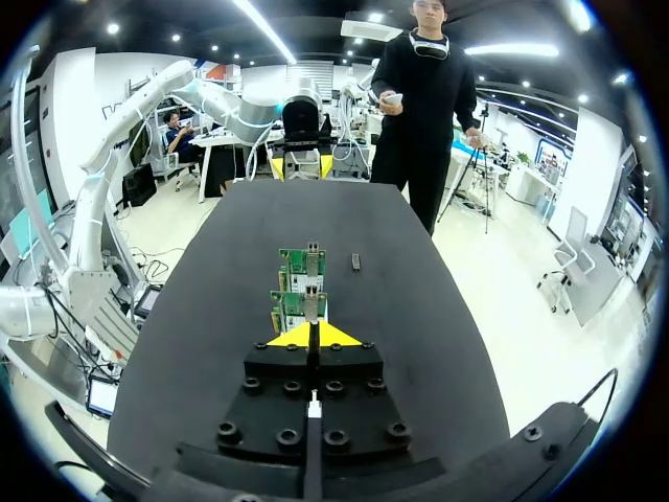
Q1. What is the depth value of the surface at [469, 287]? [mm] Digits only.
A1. 1448

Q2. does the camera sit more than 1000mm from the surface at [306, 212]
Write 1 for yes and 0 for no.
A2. 0

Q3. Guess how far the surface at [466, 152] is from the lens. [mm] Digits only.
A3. 2167

